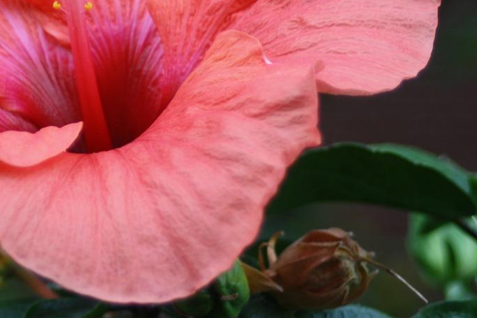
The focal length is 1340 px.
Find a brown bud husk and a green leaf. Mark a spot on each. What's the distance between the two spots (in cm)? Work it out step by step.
Brown bud husk: at (319, 270), depth ≈ 25.5 cm
Green leaf: at (377, 180), depth ≈ 28.7 cm
Difference in the image plane ≈ 2.2 cm
Depth difference = 28.7 − 25.5 = 3.2 cm
Total distance = √(difference in the image plane² + depth difference²) = √(2.2² + 3.2²) = 3.9 cm
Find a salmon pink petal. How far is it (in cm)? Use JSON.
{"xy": [157, 184], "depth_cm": 23.1}
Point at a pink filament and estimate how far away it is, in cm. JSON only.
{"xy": [85, 68], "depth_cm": 28.1}
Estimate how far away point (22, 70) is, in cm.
29.6
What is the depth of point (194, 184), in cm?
22.9
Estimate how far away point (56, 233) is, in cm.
22.4
